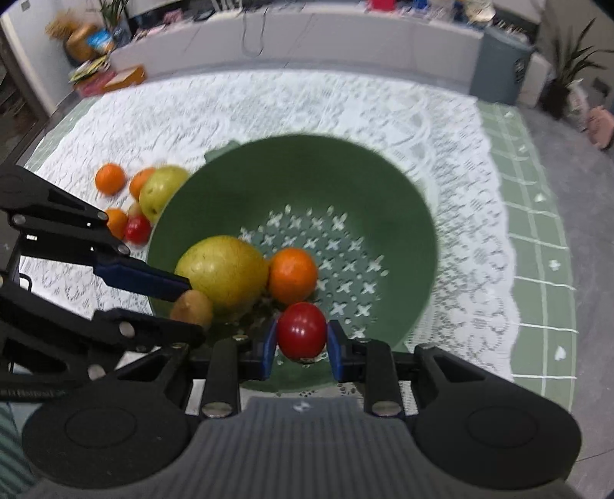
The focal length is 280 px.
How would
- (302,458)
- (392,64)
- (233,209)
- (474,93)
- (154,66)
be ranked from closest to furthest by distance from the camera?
(302,458), (233,209), (474,93), (392,64), (154,66)

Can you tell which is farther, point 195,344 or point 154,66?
point 154,66

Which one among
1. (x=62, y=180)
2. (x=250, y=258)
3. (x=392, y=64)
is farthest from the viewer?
(x=392, y=64)

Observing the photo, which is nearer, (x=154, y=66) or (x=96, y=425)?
(x=96, y=425)

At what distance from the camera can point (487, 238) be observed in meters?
0.26

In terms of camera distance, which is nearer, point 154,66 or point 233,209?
point 233,209

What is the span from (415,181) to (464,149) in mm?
110

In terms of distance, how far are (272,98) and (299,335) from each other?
15.73 inches

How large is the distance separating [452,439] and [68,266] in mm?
425

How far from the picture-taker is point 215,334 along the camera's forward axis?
0.669 feet

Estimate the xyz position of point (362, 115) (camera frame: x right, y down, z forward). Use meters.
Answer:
(0.085, -0.201, 0.364)

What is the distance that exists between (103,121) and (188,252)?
55.8 centimetres

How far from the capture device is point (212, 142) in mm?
366

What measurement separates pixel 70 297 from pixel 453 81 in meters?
1.70

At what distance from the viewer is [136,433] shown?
4.3 cm

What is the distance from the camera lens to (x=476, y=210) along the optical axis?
0.893 ft

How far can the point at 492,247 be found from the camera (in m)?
0.25

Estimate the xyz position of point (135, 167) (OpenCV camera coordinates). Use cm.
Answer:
(-25.1, -13.7, 36.5)

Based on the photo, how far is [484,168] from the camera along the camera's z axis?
30.2 centimetres

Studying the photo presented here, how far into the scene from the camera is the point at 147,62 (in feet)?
4.74

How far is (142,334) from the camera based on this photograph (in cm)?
11.1

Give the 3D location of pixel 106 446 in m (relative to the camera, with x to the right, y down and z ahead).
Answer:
(-0.038, 0.036, 0.037)

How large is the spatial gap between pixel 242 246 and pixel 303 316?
0.07m
